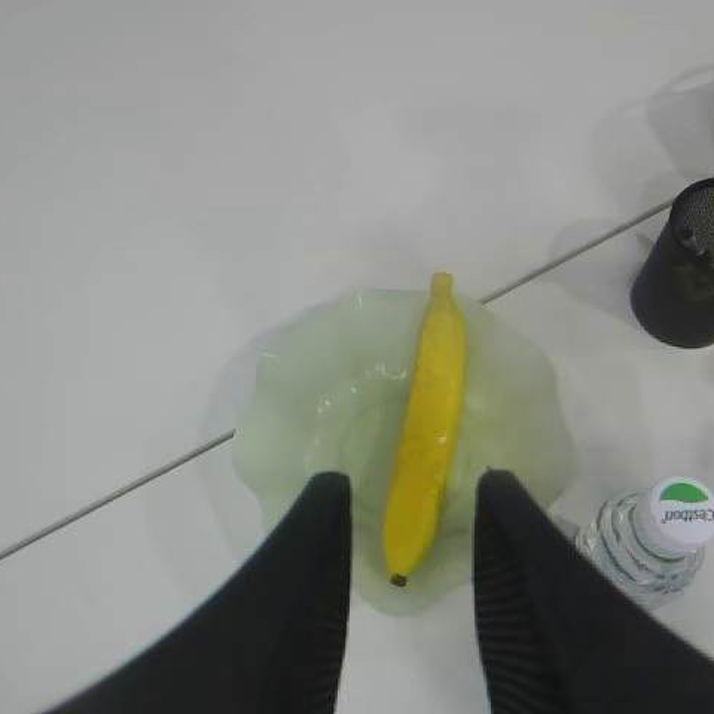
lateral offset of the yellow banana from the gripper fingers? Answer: 0.6 inches to the right
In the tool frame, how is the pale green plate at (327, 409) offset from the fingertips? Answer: 2.2 inches to the left, then 6.7 inches down, then 14.7 inches forward
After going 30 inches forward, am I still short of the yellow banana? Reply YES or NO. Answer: NO
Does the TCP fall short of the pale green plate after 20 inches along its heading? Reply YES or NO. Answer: NO
